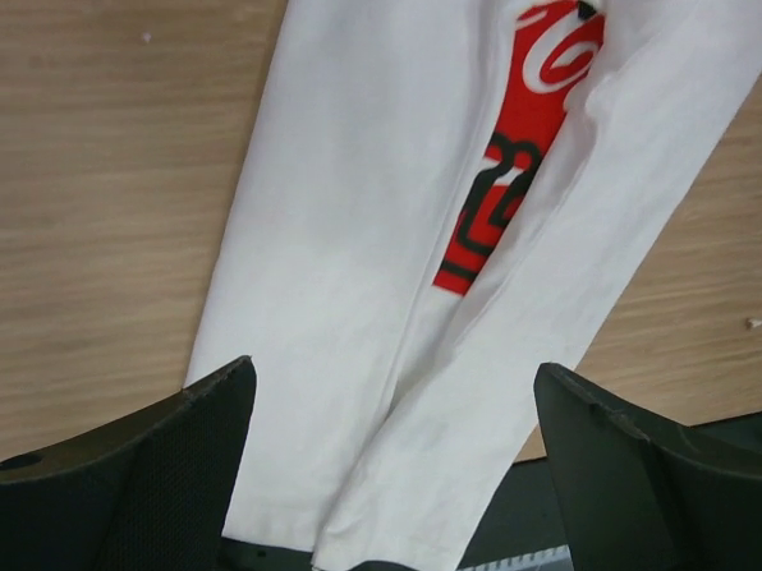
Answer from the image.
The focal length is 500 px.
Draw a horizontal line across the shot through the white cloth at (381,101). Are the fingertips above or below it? below
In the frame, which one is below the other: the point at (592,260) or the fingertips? the fingertips
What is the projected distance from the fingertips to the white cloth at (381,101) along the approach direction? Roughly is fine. 6 inches
